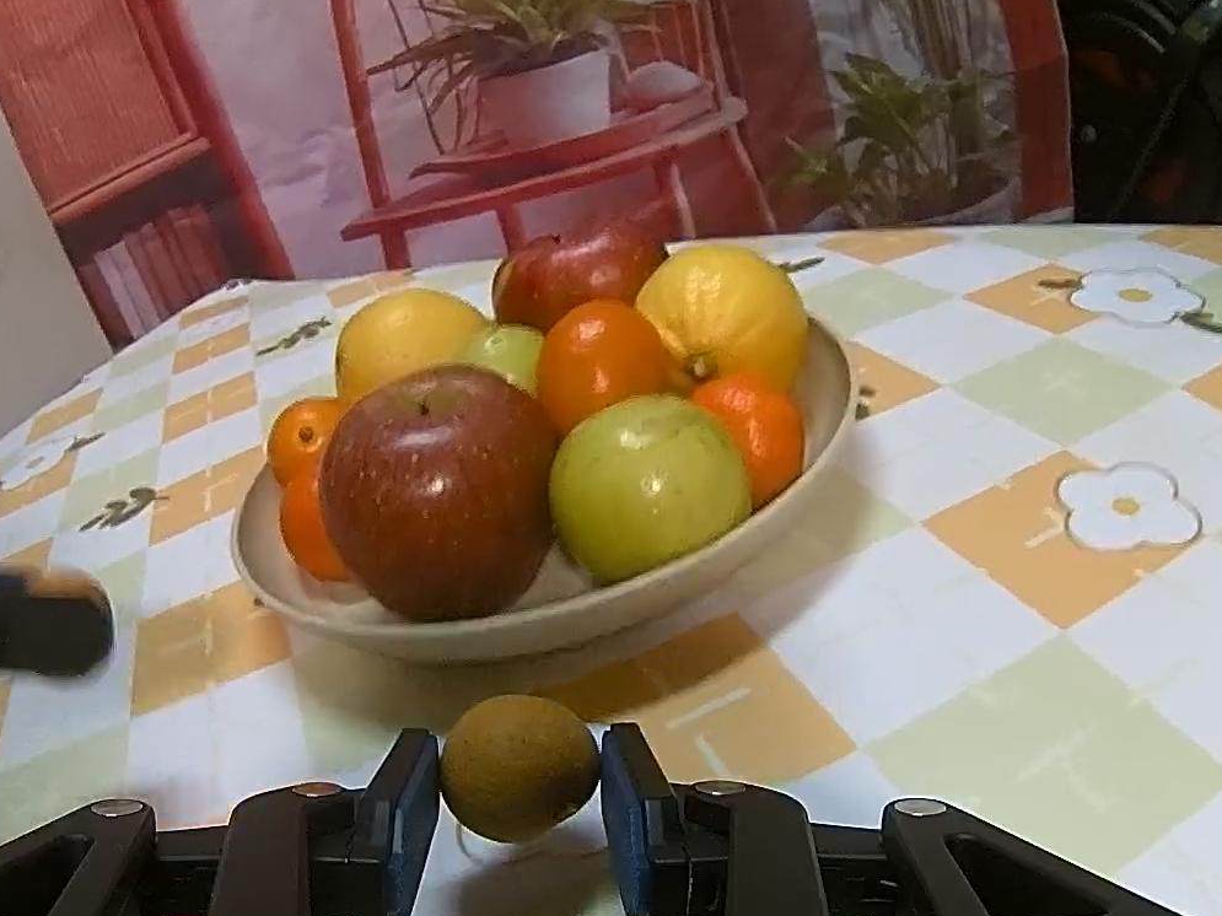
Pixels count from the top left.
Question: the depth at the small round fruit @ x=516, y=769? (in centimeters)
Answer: 13.9

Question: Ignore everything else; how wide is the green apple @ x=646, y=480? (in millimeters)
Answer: 45

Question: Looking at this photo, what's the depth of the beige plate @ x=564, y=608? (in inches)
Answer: 7.7

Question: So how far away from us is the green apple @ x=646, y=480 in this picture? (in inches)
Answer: 7.8

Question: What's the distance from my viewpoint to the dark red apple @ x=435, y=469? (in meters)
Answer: 0.211

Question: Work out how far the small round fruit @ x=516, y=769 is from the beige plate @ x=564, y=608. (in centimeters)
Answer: 6.1

